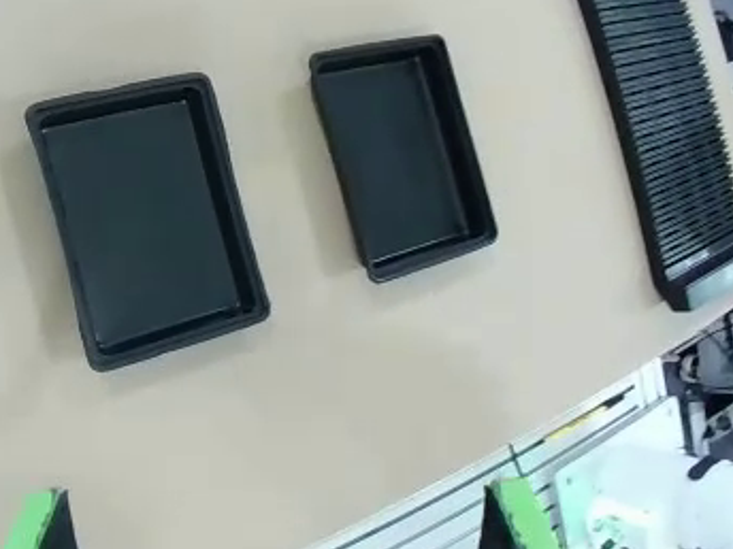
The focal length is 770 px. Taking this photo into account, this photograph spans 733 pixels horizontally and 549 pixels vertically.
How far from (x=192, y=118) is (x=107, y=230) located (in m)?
0.107

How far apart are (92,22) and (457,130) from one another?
12.55 inches

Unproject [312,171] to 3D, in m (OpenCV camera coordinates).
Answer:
(-0.043, -0.083, 0.614)

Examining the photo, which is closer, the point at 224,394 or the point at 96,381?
the point at 96,381

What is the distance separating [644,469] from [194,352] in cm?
63.2

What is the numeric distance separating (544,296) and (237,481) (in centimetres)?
34.5

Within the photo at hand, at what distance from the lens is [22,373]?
0.496 m

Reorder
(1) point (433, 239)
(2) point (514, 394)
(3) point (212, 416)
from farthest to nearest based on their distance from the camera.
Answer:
(2) point (514, 394) > (1) point (433, 239) > (3) point (212, 416)

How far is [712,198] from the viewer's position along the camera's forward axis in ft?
2.792

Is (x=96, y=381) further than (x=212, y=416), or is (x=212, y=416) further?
(x=212, y=416)

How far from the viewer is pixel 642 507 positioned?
0.881 meters

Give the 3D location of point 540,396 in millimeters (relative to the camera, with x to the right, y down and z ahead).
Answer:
(171, 119, 732)

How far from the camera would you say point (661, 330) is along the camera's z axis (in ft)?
2.715

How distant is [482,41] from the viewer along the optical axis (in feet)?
2.318

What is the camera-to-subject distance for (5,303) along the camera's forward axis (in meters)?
0.492

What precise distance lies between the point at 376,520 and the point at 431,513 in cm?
7.2

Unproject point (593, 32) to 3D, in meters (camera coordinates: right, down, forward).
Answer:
(0.249, -0.257, 0.777)

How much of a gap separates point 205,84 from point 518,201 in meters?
0.328

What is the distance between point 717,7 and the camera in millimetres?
2484

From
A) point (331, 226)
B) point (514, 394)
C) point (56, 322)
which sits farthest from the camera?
point (514, 394)

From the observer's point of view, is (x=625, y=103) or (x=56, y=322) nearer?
(x=56, y=322)

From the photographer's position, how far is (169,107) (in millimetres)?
552

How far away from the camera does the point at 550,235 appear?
74.1cm
